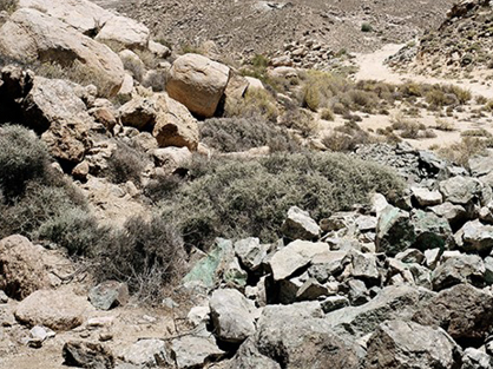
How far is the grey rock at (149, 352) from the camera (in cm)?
346.3
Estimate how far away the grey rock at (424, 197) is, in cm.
554.7
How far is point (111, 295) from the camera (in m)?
4.23
